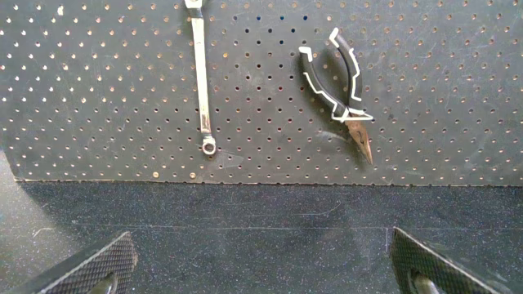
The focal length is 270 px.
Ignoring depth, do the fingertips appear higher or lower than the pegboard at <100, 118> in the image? lower
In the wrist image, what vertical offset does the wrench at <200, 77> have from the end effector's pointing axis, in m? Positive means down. -0.008
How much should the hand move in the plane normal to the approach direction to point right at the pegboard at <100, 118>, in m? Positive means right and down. (-0.217, 0.044)
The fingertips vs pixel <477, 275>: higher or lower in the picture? higher
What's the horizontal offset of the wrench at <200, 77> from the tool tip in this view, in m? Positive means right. -0.082
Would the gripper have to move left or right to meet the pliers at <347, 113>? right
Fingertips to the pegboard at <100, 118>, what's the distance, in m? 0.325
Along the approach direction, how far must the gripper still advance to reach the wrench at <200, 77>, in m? 0.242
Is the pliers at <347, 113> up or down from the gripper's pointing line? down
